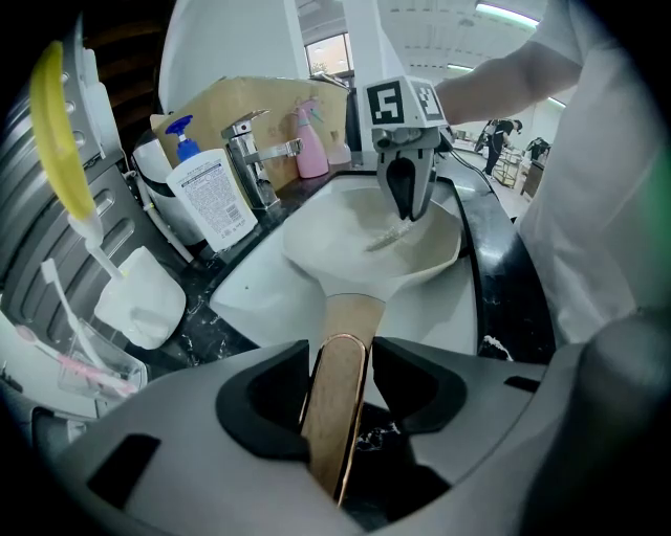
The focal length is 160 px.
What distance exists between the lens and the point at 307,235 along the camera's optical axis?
0.27 m

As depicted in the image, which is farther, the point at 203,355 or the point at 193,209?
the point at 193,209

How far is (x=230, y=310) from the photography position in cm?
17.1

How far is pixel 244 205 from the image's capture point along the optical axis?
0.753 feet

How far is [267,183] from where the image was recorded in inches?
11.18

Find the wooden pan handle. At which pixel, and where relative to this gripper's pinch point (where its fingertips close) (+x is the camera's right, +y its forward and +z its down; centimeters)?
(351, 315), offset (0.3, 1.1, -1.3)

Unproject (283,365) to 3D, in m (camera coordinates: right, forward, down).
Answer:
(-0.025, 0.066, 0.048)

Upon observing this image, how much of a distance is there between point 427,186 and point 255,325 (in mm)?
272

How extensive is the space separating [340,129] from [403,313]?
55.0 centimetres

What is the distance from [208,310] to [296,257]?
132mm

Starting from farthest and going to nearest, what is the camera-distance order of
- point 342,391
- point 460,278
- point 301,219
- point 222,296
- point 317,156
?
point 317,156
point 301,219
point 222,296
point 460,278
point 342,391

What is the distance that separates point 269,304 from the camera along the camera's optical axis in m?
0.17

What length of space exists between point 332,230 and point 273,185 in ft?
0.71

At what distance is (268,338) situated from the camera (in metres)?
0.14

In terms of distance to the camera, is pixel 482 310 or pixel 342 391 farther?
pixel 482 310

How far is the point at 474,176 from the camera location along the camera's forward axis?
33.2 cm

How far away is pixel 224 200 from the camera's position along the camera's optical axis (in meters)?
0.20

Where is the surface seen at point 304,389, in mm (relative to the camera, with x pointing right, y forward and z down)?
(-21, 87, 82)
